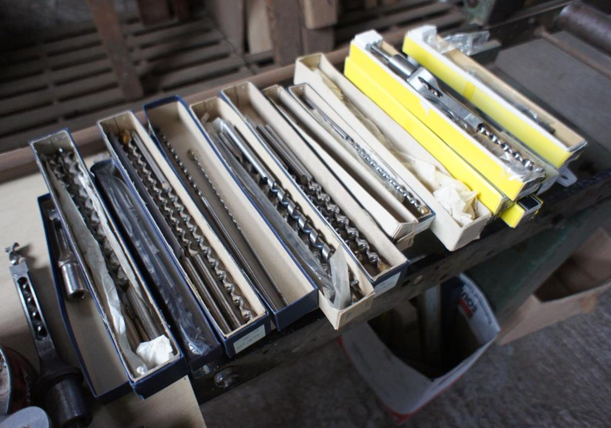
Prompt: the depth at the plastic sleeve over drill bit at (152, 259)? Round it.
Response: It's roughly 66 centimetres from the lens.

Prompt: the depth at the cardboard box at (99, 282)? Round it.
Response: It's roughly 65 centimetres from the lens.

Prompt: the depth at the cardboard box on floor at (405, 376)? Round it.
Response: It's roughly 99 centimetres from the lens.

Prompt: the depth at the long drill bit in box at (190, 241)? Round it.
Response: It's roughly 67 centimetres from the lens.

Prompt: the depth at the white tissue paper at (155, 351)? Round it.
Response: It's roughly 59 centimetres from the lens.

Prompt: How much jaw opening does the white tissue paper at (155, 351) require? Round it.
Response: Roughly 3 centimetres.

